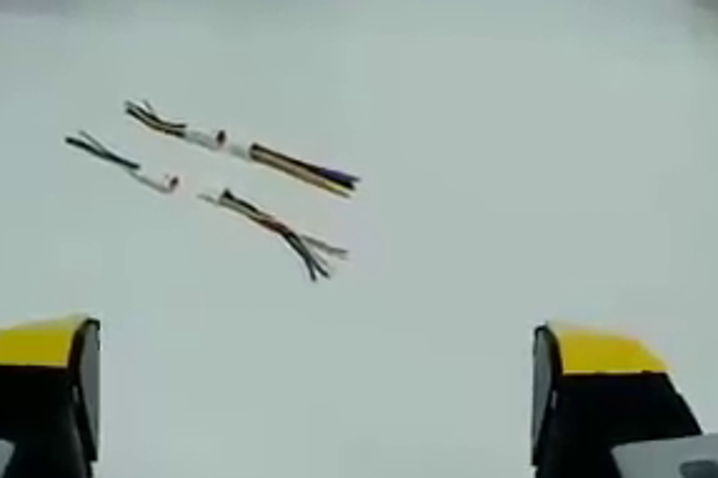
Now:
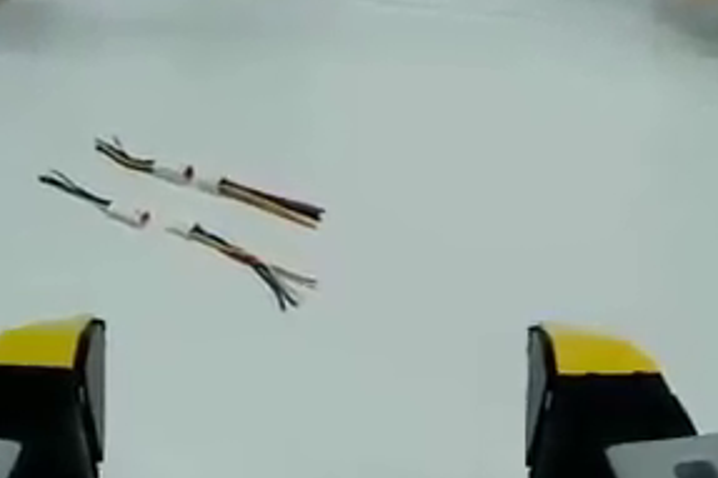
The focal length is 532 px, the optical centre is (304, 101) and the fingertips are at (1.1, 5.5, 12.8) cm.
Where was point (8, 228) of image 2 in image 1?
[34, 193]
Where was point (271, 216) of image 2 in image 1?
[303, 183]
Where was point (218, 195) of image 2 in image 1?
[250, 160]
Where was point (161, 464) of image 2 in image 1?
[182, 437]
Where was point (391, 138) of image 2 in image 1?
[426, 109]
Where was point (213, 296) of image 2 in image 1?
[241, 264]
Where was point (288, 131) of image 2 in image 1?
[322, 98]
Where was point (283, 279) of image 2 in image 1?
[314, 249]
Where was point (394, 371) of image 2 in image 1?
[422, 348]
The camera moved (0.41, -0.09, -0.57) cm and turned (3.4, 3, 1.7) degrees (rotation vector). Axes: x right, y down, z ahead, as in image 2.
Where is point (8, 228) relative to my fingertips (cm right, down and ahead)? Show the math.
Match in image 1: (34, 193)
Lens distortion: too large to triangulate
Depth ≈ 29.4 cm
Right of the camera ≈ -18.9 cm
Down from the camera ≈ 8.2 cm
Offset = (right, down, depth) - fingertips = (-18.9, 8.2, 29.4) - (1.1, 5.5, 12.8) = (-20.0, 2.7, 16.6) cm
If I closed now, would that point be between the fingertips? no
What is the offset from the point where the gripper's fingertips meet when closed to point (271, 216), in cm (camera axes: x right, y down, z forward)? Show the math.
Match in image 1: (303, 183)
Lens distortion: small
With the camera's turn undone = (303, 183) rotated by (-3.4, -3, -1.7) degrees = (278, 216)
Disparity in x = 278 - 271 = 7 px, too small to triangulate
Depth ≈ 30.0 cm
Right of the camera = (x - centre x) * depth / focal length = (271 - 304) * 30.0 / 532 = -1.9 cm
Down from the camera = (y - centre y) * depth / focal length = (216 - 101) * 30.0 / 532 = 6.5 cm
Offset = (right, down, depth) - fingertips = (-1.9, 6.5, 30.0) - (1.1, 5.5, 12.8) = (-3.0, 1.0, 17.2) cm
If I closed now, would that point be between the fingertips? no
